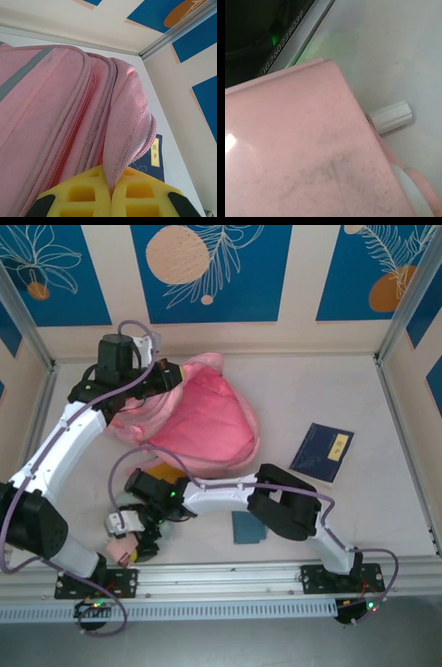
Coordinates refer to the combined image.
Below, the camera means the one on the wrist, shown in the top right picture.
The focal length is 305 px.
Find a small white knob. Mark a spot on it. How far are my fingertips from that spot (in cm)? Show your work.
Where the fingertips would meet: at (307, 204), depth ≈ 9.4 cm
Small white knob: at (391, 116), depth ≈ 14.7 cm
Forward = object depth − fingertip depth = 14.7 − 9.4 = 5.3 cm
Right of the fingertips ≈ 4.2 cm
Down from the fingertips ≈ -2.3 cm
Distance = √(forward² + right² + down²) = √(5.3² + 4.2² + (-2.3)²) = 7.1 cm
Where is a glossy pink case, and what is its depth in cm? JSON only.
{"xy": [297, 173], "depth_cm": 8.6}
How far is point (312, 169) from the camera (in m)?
0.087
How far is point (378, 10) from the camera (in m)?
0.175
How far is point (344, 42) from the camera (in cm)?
16.7
